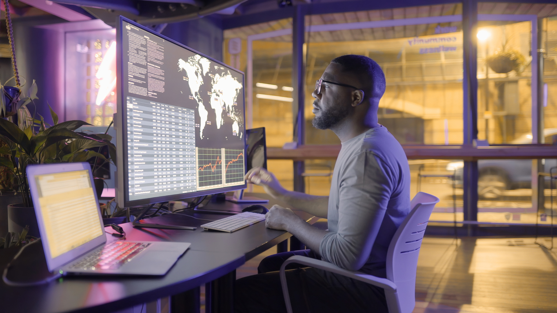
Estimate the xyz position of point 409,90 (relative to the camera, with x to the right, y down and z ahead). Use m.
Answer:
(1.93, -0.97, 4.98)

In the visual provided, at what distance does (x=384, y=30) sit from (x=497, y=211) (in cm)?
283

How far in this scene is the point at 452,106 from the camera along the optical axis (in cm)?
458

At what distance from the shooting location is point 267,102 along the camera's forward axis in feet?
17.8

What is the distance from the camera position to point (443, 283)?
8.49ft

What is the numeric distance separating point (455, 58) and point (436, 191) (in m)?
1.78

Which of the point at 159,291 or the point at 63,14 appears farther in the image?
the point at 63,14

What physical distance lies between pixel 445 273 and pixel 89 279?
2857mm

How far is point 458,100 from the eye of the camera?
177 inches

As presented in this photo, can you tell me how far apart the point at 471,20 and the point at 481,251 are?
2.79 m

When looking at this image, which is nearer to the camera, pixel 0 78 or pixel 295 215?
pixel 295 215

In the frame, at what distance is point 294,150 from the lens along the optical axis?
4.50 m

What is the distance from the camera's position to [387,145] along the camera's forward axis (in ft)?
3.36

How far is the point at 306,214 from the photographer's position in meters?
1.51

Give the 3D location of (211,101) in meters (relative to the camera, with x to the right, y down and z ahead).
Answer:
(-0.27, -0.22, 1.38)

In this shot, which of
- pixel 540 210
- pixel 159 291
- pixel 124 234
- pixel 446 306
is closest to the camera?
pixel 159 291

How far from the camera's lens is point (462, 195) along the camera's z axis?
4289 mm

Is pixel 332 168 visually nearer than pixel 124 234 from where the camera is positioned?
No

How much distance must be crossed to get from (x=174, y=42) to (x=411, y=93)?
4.48 metres

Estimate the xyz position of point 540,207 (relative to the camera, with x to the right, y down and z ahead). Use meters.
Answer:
(3.30, 0.64, 4.28)

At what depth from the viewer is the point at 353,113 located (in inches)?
47.0

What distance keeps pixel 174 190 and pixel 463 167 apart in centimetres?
411

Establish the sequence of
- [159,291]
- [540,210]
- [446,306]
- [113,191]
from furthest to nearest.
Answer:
[540,210] → [446,306] → [113,191] → [159,291]
